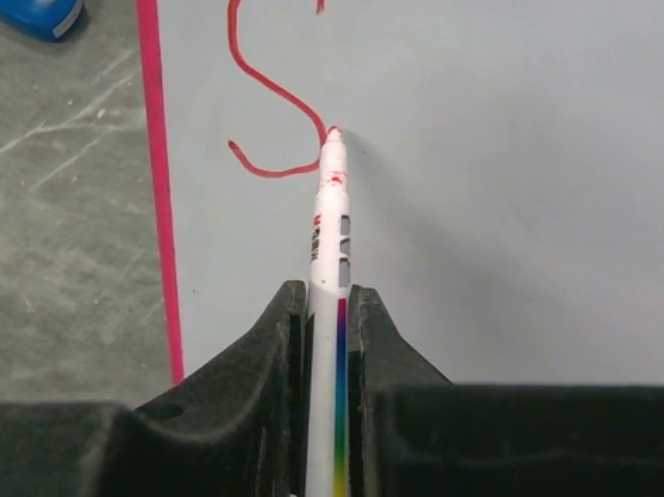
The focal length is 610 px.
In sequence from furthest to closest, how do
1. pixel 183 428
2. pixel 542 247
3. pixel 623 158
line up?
pixel 542 247, pixel 623 158, pixel 183 428

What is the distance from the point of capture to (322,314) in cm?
13.4

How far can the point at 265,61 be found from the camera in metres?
0.193

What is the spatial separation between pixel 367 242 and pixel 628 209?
0.104 metres

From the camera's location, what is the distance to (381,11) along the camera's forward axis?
0.595 ft

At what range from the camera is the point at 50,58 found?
39.2 centimetres

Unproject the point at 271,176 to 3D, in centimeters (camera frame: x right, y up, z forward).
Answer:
(-2.2, 2.6, 22.5)

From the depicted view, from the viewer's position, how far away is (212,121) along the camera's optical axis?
0.209m

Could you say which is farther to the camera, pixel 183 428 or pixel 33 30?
pixel 33 30

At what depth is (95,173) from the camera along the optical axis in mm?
384

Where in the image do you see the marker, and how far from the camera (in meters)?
(332, 209), 0.160 meters

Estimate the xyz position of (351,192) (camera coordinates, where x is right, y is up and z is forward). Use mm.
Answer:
(8, 21, 230)

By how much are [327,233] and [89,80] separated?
30.3 cm

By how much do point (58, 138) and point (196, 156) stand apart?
0.685ft

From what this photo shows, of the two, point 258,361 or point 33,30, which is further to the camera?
point 33,30

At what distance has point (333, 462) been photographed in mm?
110

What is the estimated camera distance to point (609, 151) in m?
0.217

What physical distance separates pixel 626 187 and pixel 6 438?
0.236 meters
